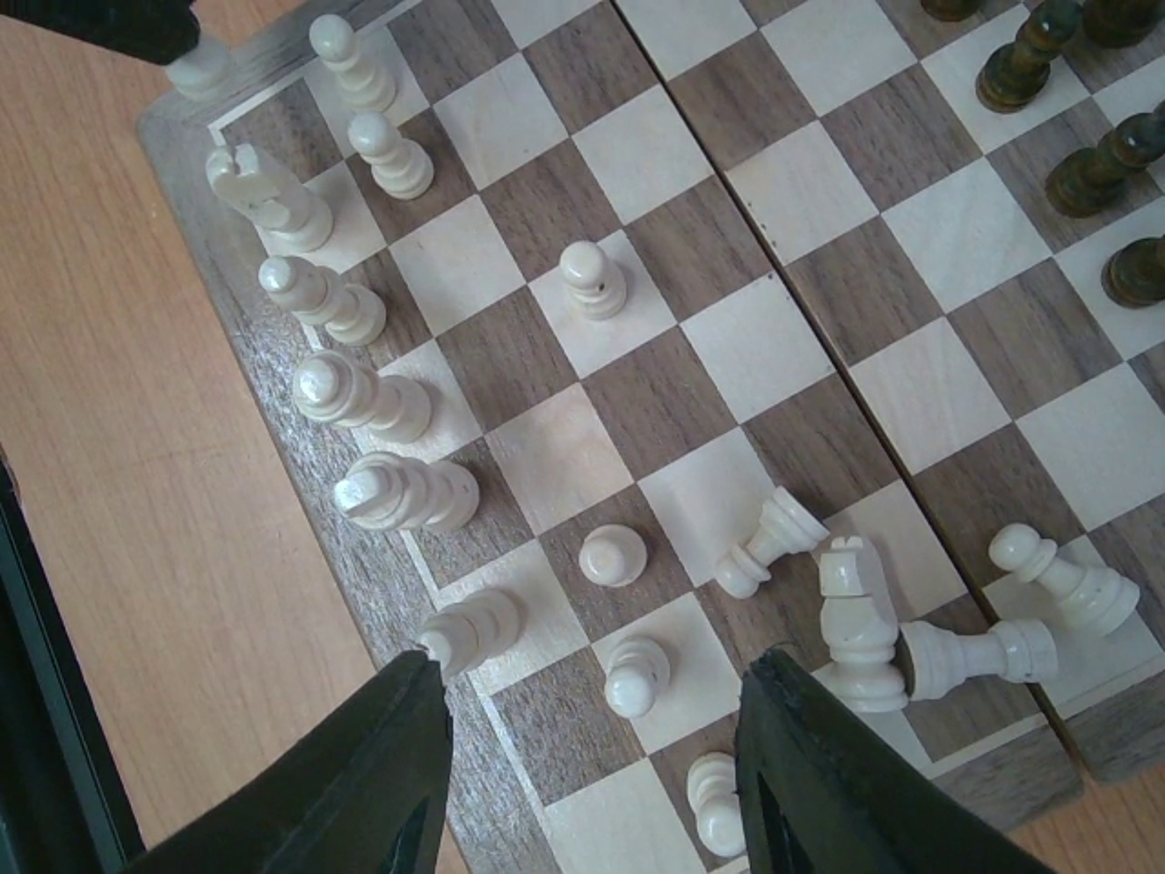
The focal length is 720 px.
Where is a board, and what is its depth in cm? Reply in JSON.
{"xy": [658, 419], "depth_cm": 18.5}
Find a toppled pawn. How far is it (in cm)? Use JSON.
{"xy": [1098, 599], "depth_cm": 15.4}
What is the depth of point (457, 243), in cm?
19.8
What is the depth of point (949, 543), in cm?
17.1
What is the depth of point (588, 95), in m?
0.20
